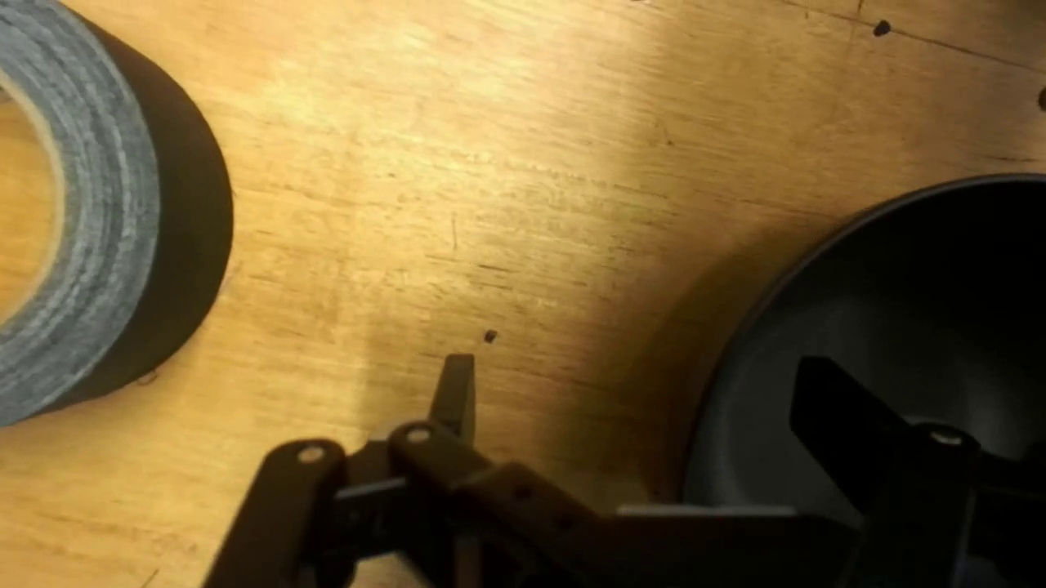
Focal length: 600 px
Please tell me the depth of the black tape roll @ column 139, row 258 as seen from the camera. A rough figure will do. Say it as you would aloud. Sixteen centimetres
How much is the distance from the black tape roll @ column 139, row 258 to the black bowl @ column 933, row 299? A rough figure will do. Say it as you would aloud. Twenty-five centimetres
